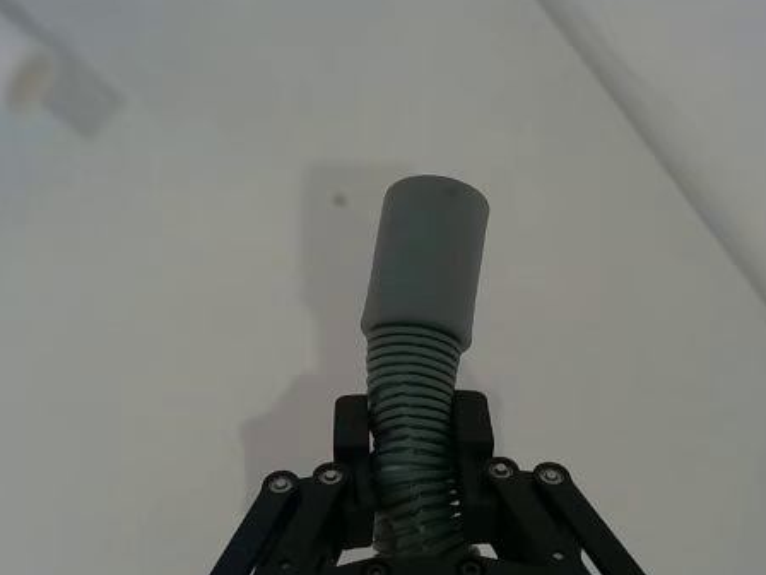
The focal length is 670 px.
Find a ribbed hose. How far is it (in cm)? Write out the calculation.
Position in the image: (412, 360)
Edge pixels: (375, 440), (452, 440)
Apparent span = 452 - 375 = 77 px
Actual span ≈ 1.8 cm
Depth = focal length · actual span / apparent span = 670 · 1.8 / 77 = 15.7 cm
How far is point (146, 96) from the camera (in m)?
0.294
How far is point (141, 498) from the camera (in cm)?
23.1
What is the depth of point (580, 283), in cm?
30.8
